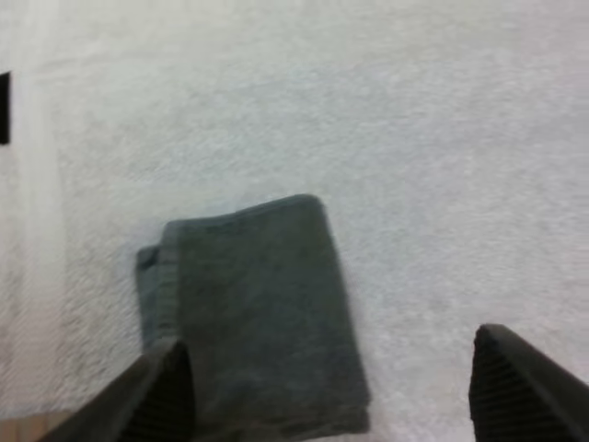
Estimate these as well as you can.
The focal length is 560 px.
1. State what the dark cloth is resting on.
The dark cloth is lying on a pale, speckled surface.
2. How much is the distance from point (26, 206) to the folded towel at (253, 309)?
Looks like 214 mm.
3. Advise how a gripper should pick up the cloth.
Pinch the cloth at an edge or corner and lift it slowly so it stays folded.
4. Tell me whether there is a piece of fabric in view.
Yes, there is.
5. Depth of point (352, 312) from the viewer?
Somewhere near 420 mm.
